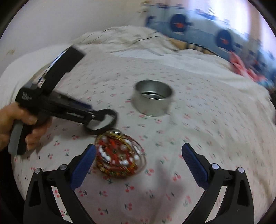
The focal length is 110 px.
(1) Do you know how wide the tin @ (152, 100) is? (in m) Reply in plain English.
Solution: I'd estimate 0.088 m.
(2) Looking at this photo, what's the depth of the tin @ (152, 100)? (in m) Reply in plain English.
Solution: I'd estimate 0.220 m.
